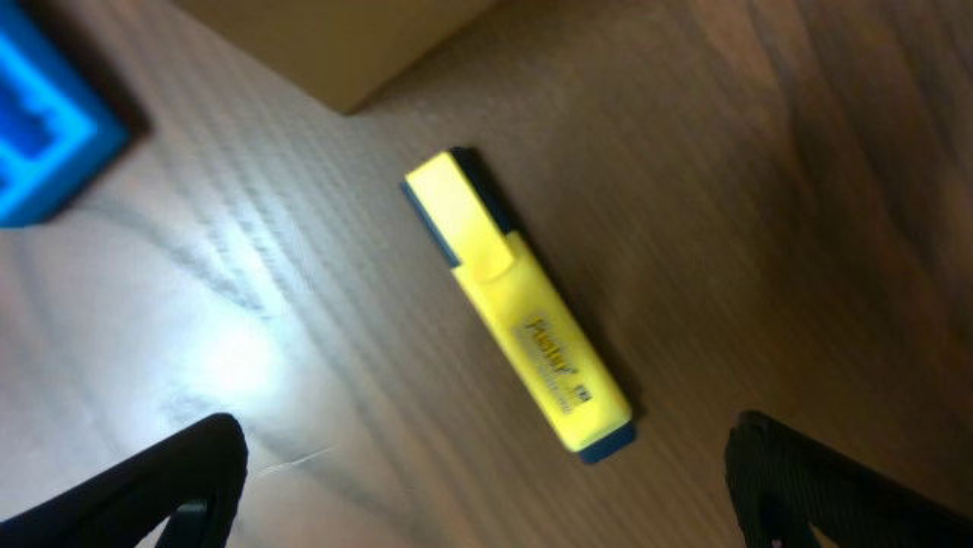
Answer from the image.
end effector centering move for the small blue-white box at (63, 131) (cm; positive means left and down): 14, -5
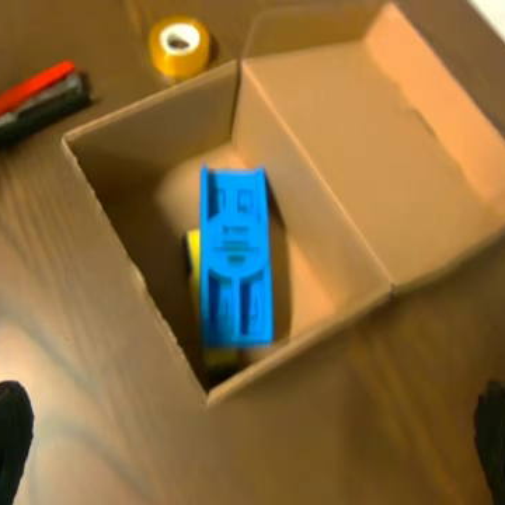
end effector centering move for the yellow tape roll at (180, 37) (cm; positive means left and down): 7, -8
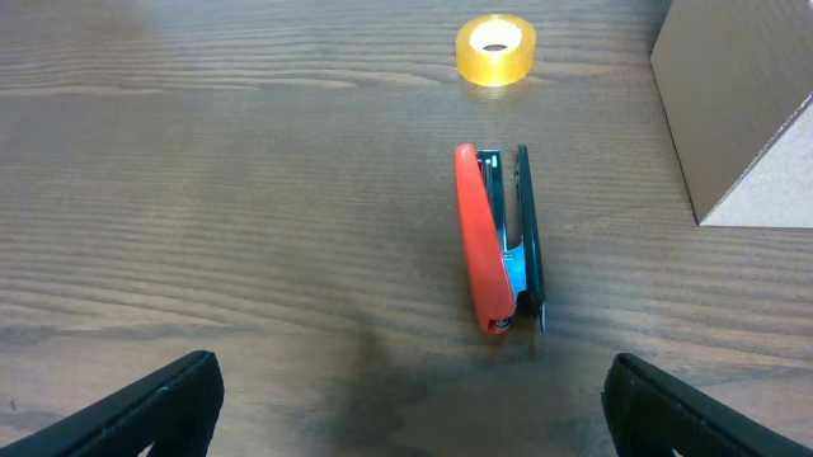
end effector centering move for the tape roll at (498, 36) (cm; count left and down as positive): -6, -7
